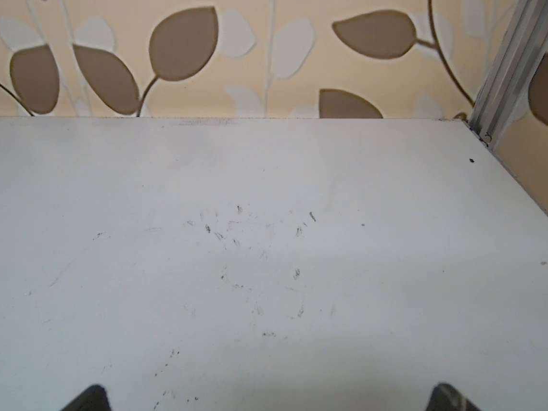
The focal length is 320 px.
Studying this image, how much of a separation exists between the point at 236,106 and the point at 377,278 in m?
0.331

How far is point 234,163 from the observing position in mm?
376

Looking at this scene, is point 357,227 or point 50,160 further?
point 50,160

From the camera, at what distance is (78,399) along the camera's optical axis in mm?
78

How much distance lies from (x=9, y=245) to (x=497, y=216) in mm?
443

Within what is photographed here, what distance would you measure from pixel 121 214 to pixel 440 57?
0.441m

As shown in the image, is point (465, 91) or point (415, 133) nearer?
point (415, 133)

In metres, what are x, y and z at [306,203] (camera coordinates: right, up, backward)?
(0.032, 0.001, -0.323)

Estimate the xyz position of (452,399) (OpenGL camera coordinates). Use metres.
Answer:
(0.044, -0.045, -0.079)

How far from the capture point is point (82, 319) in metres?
0.225

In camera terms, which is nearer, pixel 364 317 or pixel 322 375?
pixel 322 375

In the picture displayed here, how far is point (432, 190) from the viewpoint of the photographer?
341mm

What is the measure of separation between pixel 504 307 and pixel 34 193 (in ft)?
1.426

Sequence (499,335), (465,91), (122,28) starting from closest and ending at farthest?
1. (499,335)
2. (122,28)
3. (465,91)

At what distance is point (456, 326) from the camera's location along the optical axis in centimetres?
22.4

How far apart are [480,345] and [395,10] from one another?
37.5cm

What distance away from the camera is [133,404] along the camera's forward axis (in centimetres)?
18.4

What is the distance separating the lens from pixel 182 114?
19.43 inches

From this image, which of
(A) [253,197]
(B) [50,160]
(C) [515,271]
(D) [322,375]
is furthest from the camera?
(B) [50,160]

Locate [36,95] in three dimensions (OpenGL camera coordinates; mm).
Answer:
(-350, 151, -476)

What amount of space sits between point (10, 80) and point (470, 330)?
61.9cm

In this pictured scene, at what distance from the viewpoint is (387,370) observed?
20.0 centimetres

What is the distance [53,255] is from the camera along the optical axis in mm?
268
